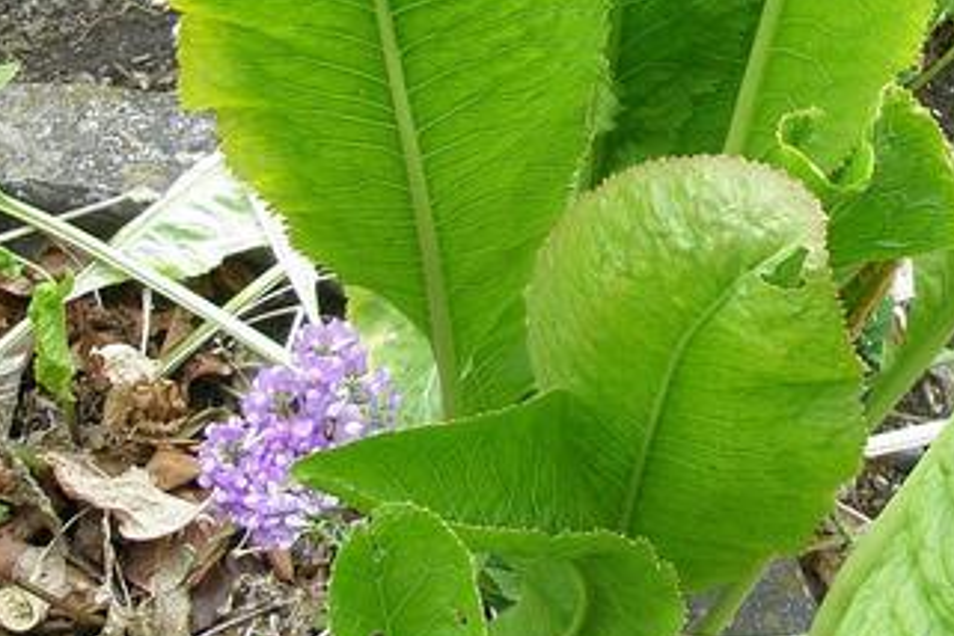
grip width for the small green leaf at (702, 358) ... 10.4 cm.
the small green leaf at (702, 358) camera range ... 96.4 cm.
